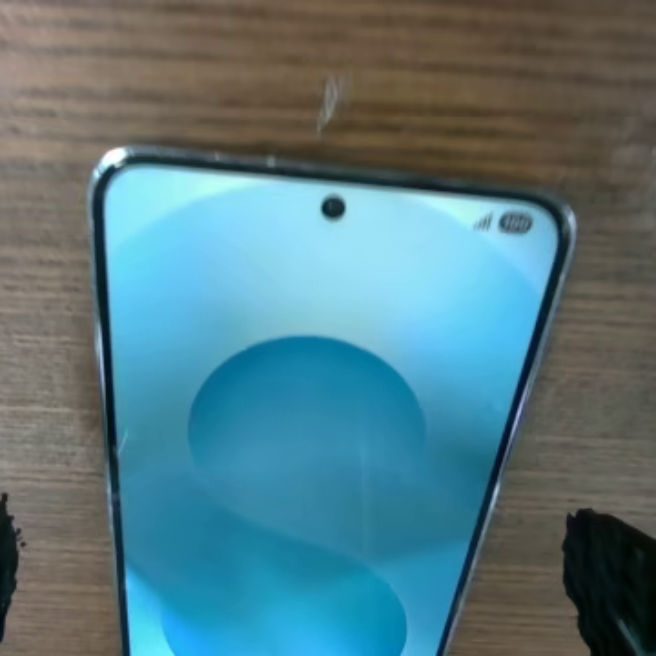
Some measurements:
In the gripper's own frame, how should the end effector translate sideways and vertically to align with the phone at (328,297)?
Right 0.5 centimeters, up 3.4 centimeters.
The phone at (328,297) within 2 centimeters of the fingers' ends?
No.
